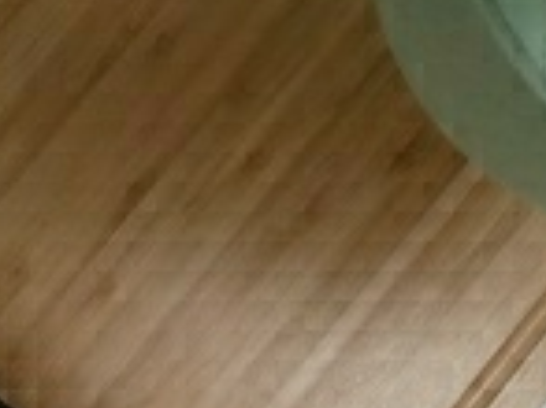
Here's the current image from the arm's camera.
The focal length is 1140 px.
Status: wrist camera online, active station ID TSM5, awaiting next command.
**Question:** How much distance separates the camera from the wooden cutting board at (154,198) (inches)?
**Answer:** Roughly 17.8 inches.

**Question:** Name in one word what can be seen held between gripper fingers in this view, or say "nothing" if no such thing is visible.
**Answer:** Nothing

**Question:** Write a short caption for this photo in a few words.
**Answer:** Wooden surface beside a curved green object

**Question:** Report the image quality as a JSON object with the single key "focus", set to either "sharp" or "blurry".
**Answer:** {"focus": "blurry"}

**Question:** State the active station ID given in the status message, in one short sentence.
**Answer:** The active station ID is TSM5.

